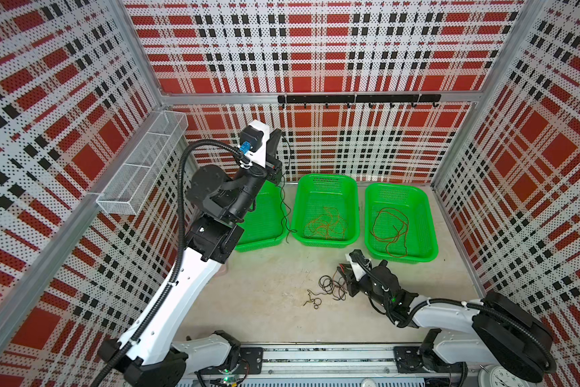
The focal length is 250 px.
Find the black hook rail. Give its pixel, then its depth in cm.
(305, 100), 89.7 cm
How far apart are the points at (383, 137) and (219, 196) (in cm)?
88.7
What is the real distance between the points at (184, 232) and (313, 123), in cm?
75.4
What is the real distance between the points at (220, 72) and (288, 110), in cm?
26.9
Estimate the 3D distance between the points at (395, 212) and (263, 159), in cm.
82.4
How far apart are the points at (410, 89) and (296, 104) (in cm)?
43.1
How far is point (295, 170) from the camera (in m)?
1.246
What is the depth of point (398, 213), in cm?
111.2
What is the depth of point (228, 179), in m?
0.400
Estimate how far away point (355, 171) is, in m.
1.255
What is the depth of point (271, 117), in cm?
99.5
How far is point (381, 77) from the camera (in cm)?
87.6
